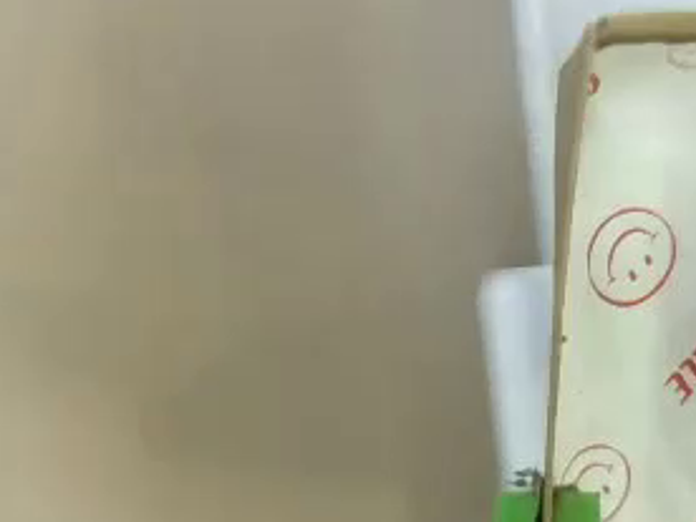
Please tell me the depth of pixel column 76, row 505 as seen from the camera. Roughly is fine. That's 30 centimetres.
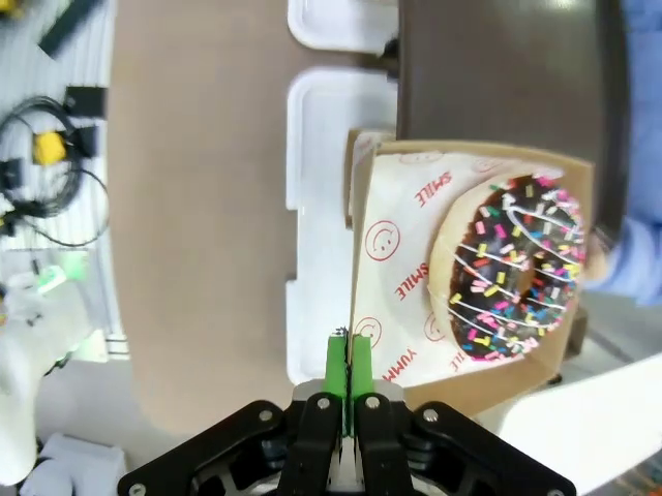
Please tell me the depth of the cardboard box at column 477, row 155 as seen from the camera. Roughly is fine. That's 17 centimetres.
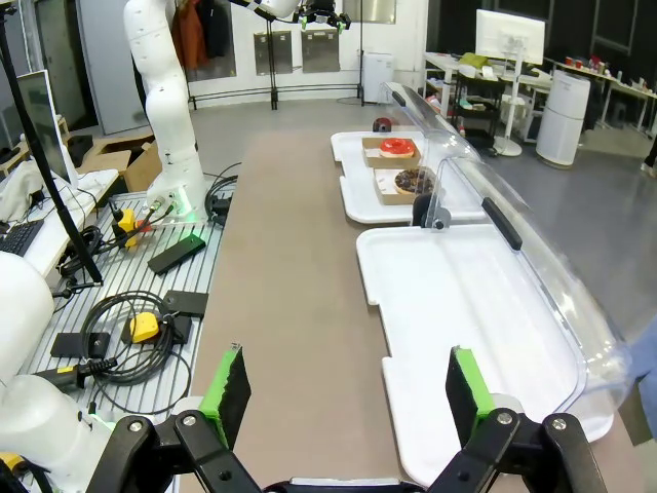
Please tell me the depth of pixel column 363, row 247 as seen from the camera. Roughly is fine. That's 65 centimetres.
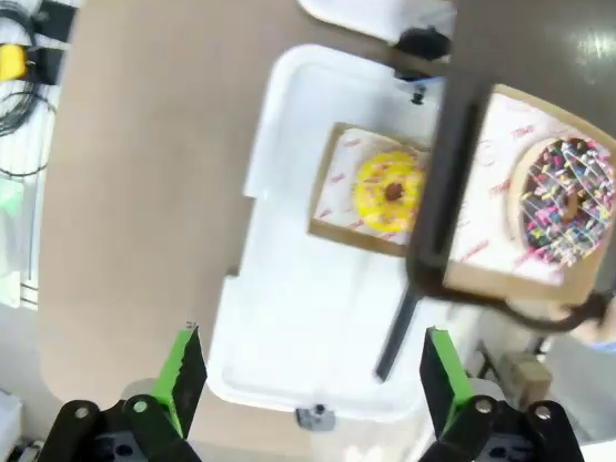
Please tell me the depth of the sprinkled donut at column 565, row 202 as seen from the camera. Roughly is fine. That's 25 centimetres.
